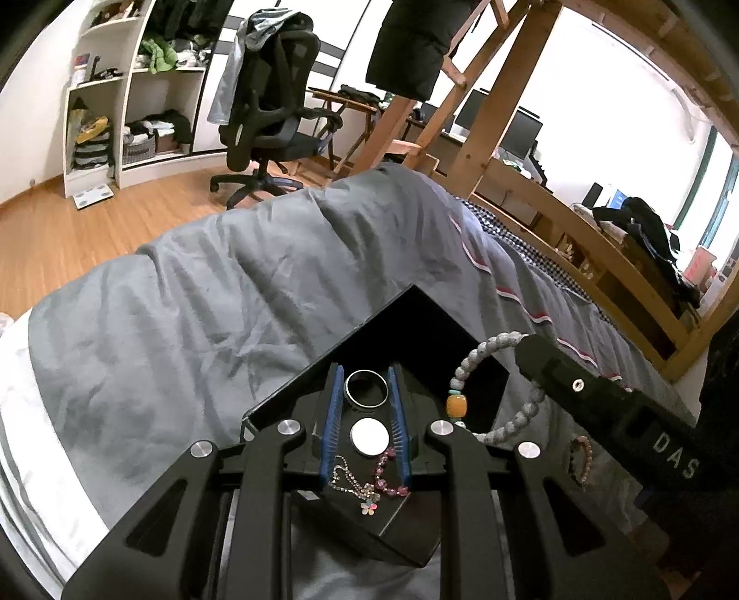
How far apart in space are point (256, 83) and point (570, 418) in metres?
1.500

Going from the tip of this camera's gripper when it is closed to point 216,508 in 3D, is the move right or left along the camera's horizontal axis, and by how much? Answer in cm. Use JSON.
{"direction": "left", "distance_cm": 3.9}

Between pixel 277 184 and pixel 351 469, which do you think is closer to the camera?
pixel 351 469

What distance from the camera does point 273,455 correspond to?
0.212 ft

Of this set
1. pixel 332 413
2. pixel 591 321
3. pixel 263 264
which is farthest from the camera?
pixel 591 321

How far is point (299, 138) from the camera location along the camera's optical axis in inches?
48.67

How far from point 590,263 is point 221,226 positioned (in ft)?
4.064

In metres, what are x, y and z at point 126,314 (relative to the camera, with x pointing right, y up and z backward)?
(-0.158, -0.005, -0.138)

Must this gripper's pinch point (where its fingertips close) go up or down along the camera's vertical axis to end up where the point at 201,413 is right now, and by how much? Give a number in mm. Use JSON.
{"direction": "down", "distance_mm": 29}

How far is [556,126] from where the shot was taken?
1.314 meters

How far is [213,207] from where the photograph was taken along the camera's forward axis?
51.72 inches

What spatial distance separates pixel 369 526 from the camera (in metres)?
0.152

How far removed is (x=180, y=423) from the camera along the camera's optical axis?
13.2 centimetres

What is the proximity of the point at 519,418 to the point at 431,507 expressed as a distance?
120mm

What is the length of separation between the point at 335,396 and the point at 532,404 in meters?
0.089

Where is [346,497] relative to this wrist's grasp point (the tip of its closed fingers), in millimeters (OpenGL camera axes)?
(-14, -94, -32)

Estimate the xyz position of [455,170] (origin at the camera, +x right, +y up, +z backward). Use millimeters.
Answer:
(274, 428, -789)

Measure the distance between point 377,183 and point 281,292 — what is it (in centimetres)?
16.2

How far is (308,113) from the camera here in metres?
1.070

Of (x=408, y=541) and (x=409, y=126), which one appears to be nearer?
(x=408, y=541)

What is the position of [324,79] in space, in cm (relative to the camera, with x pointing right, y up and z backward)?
(-37.4, 201.1, -189.6)

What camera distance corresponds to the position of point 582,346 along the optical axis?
389mm

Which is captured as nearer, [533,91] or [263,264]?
[263,264]

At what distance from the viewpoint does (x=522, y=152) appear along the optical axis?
142.3 cm

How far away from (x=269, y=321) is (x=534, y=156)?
6.788 feet

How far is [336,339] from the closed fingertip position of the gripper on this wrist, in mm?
106

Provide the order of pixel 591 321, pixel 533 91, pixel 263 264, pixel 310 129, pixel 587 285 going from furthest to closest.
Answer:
pixel 310 129 → pixel 533 91 → pixel 587 285 → pixel 591 321 → pixel 263 264
